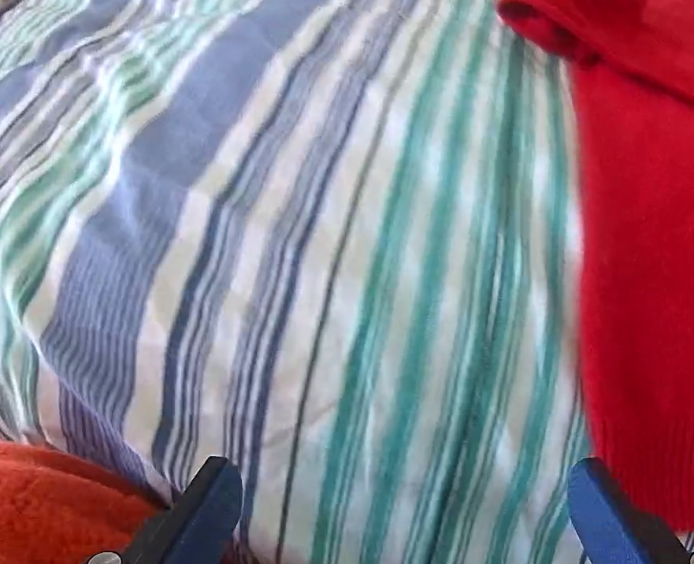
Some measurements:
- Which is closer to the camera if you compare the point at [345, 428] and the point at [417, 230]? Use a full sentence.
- Out of the point at [345, 428] and the point at [417, 230], closest to the camera is the point at [345, 428].
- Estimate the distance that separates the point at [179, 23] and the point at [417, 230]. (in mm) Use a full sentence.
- distance from the point at [179, 23] to the point at [417, 230] is roughly 251 mm
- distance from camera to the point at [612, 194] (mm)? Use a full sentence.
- The point at [612, 194] has a depth from the camera of 192 mm.
